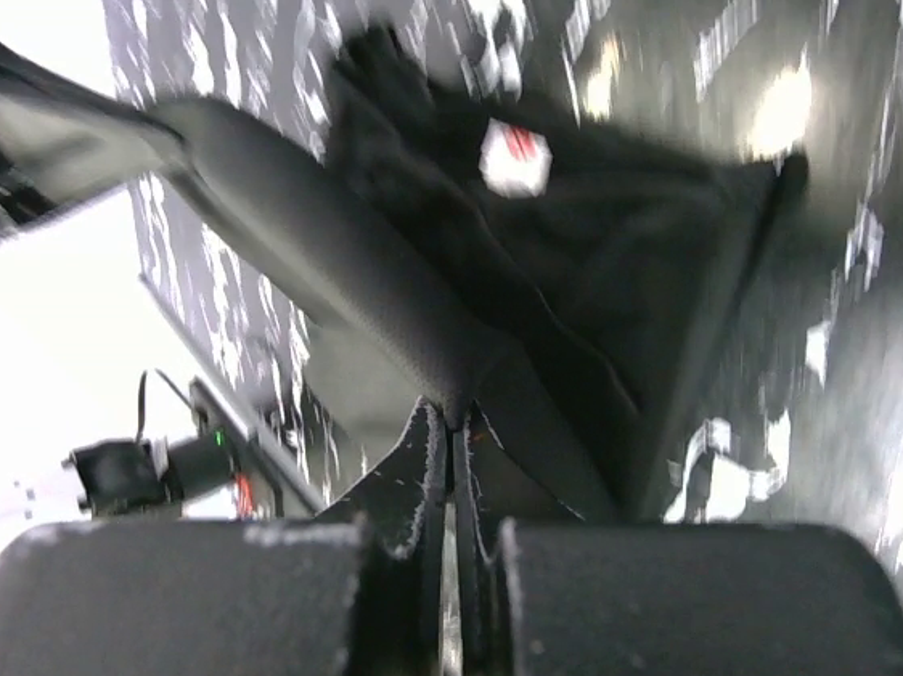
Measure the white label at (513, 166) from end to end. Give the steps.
True size ≈ 2.7 cm
Endpoints: (505, 194), (525, 130)
Size in the image = √((525 - 505)² + (194 - 130)²) = 67 px
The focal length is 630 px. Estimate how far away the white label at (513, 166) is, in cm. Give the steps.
Depth = focal length · true size / size in the image = 630 · 2.7 / 67 = 25.4 cm
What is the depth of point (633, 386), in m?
0.24
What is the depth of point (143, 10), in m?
0.52
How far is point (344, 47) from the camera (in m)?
0.32
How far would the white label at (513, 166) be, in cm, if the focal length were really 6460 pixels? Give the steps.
Depth = focal length · true size / size in the image = 6460 · 2.7 / 67 = 260.3 cm
